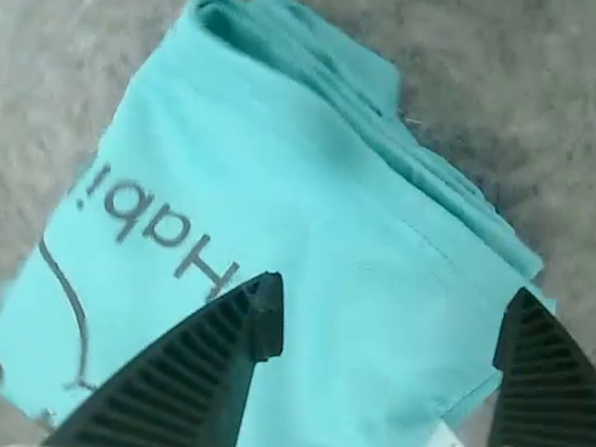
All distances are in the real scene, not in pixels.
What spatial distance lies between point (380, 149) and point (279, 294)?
0.06 m

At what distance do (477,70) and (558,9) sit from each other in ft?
0.09

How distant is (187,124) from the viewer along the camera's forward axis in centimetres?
17.3

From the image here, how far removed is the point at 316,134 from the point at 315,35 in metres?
0.03

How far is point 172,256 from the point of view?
0.624ft

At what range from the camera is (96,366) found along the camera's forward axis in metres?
0.21

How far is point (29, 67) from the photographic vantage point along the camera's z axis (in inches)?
7.27

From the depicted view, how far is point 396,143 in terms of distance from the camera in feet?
0.55

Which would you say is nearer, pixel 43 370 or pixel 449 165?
pixel 449 165

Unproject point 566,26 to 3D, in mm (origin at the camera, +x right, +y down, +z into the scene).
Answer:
(80, -59, 162)

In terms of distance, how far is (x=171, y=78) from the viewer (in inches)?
6.64

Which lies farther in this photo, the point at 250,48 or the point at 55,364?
the point at 55,364

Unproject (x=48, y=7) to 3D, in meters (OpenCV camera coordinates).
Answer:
(-0.081, -0.070, 0.178)

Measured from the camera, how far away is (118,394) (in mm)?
91

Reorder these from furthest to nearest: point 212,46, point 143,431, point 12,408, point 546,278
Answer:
point 12,408
point 546,278
point 212,46
point 143,431

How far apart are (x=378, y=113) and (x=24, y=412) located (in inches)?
6.94

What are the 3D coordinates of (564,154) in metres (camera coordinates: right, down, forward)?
(0.085, -0.022, 0.175)

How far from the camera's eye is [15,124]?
0.630 feet

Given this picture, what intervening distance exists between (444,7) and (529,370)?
0.11 m

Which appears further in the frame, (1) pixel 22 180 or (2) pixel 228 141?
(1) pixel 22 180

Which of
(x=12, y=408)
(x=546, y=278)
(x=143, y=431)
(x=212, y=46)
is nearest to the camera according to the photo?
(x=143, y=431)

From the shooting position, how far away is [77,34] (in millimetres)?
179

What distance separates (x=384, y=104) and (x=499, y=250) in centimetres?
5.7
